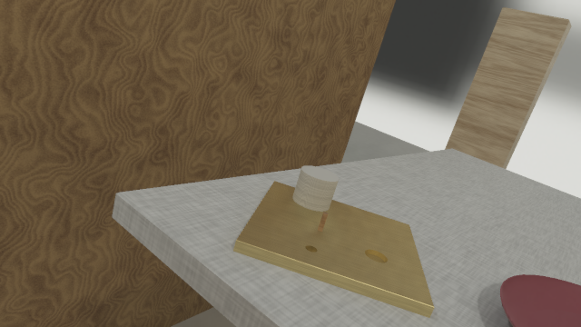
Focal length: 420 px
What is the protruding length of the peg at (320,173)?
approximately 3.7 cm
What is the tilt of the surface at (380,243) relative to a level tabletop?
approximately 0°
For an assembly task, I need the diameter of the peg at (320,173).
approximately 4.5 cm
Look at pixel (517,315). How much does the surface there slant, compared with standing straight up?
approximately 66°
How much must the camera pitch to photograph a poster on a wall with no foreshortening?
approximately 17°
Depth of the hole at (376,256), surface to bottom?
approximately 0.5 cm
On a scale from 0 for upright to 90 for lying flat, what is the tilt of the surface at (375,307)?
approximately 90°
